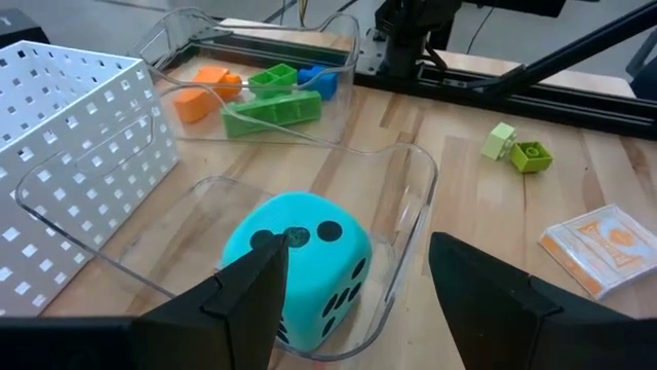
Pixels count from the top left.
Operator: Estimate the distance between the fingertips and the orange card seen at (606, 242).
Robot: I estimate 303 millimetres.
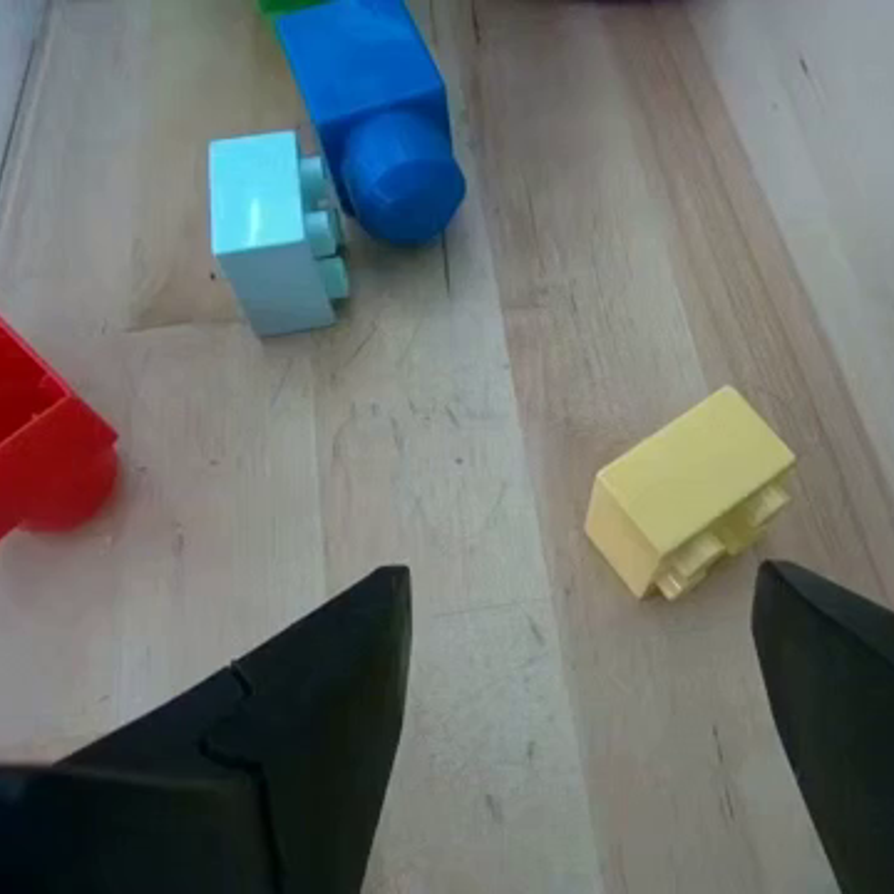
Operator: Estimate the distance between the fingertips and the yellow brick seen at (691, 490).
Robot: I estimate 40 millimetres.
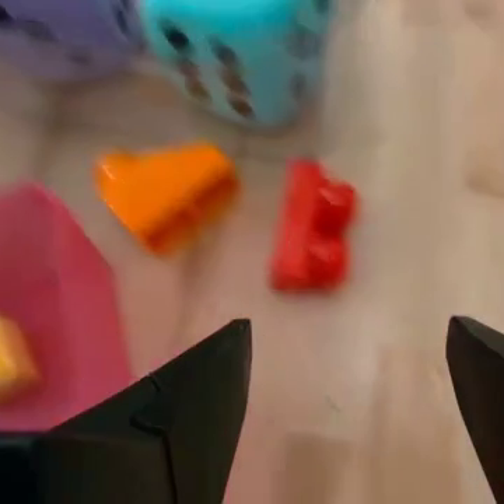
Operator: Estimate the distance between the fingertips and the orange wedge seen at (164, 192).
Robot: I estimate 161 millimetres.
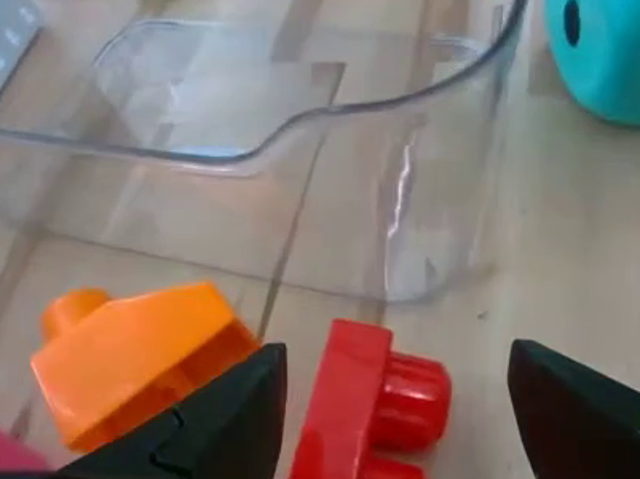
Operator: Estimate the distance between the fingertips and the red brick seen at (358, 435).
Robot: I estimate 39 millimetres.
